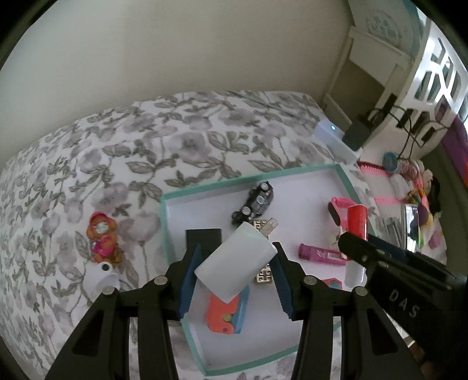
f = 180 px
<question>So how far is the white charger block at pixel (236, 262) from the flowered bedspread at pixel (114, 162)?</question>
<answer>approximately 30.4 cm</answer>
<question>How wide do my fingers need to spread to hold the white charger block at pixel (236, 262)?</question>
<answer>approximately 2.5 cm</answer>
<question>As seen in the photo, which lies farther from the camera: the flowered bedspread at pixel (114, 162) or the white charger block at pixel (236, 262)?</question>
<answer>the flowered bedspread</answer>
